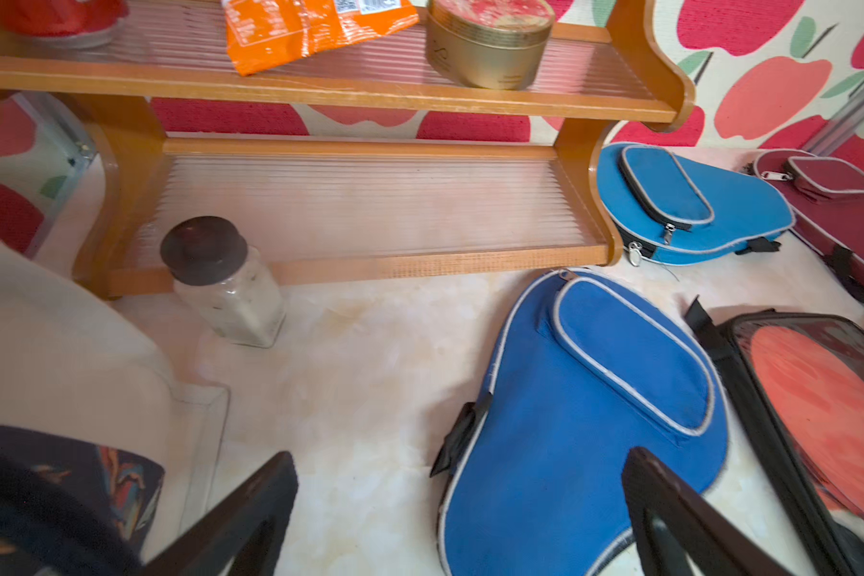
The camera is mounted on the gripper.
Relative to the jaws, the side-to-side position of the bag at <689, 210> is 27.9 cm to the right.
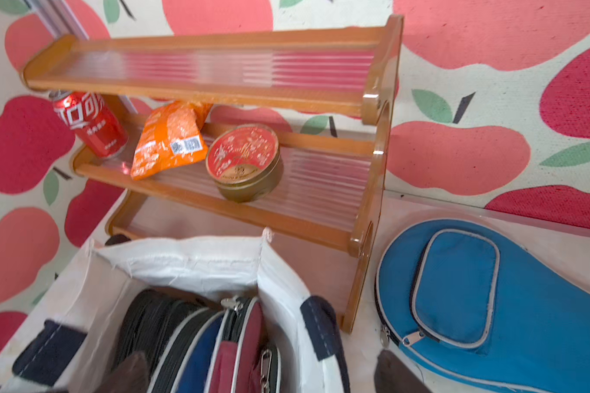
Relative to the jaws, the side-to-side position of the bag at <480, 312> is 26.0 cm to the right.
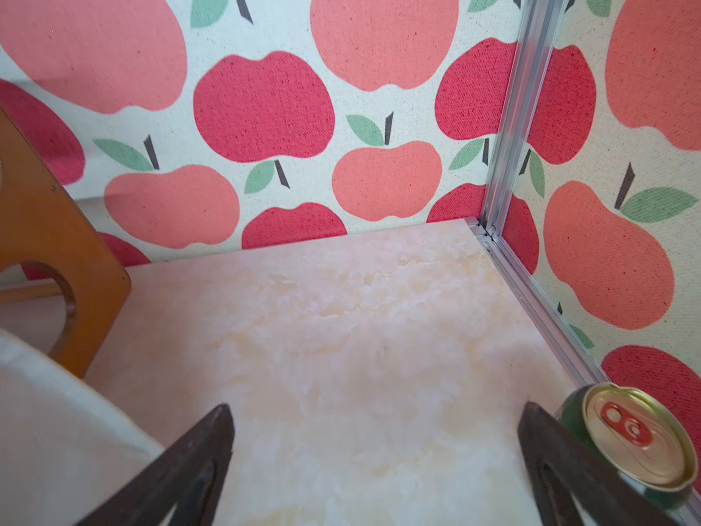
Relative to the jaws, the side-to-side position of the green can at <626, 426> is 15.0 cm to the right.
